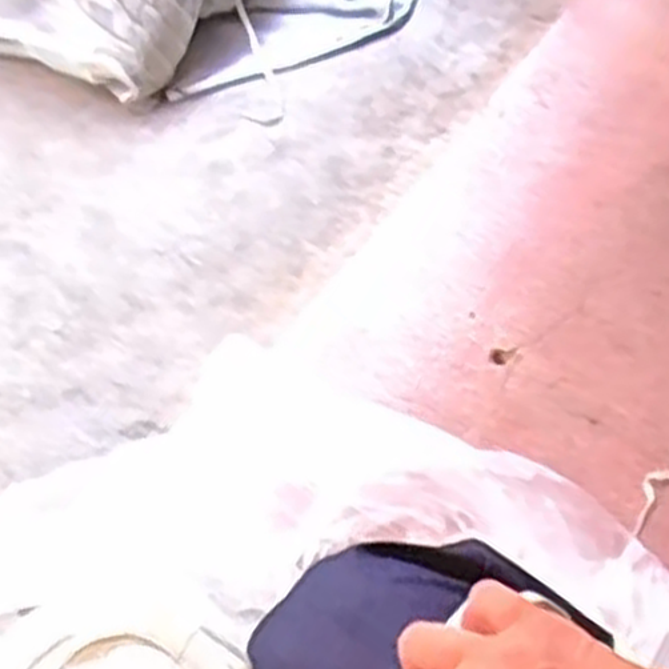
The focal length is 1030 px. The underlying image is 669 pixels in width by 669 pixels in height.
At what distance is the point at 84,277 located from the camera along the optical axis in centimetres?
125.0

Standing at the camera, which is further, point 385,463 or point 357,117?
point 357,117

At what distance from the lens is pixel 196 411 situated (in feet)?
3.58

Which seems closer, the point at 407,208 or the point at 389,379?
the point at 389,379

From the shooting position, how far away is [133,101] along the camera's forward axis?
1.45m

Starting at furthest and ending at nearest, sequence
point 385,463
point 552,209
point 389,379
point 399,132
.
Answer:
point 399,132, point 552,209, point 389,379, point 385,463

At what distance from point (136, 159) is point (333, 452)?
1.927 ft

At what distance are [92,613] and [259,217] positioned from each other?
572 millimetres

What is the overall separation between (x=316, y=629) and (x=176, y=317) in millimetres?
804

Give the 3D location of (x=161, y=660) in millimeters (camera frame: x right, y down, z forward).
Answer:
(-74, 141, 463)

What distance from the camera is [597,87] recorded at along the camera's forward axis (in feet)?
4.63

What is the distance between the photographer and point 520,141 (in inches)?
53.35

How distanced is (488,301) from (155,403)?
1.268 ft

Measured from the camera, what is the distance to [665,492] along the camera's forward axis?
39.11 inches

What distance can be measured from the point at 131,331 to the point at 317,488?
347mm

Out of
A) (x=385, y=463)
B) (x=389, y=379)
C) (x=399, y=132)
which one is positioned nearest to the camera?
(x=385, y=463)

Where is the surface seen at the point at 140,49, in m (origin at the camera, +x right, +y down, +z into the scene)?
(-0.266, -0.392, 1.417)

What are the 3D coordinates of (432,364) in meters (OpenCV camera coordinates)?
(0.106, 0.032, 1.114)

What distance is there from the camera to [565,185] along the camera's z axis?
1.29 m

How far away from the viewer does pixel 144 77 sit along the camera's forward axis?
143.2 centimetres

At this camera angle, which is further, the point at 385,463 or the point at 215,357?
the point at 215,357

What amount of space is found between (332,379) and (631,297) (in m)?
0.36

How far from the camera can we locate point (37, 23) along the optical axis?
56.88 inches
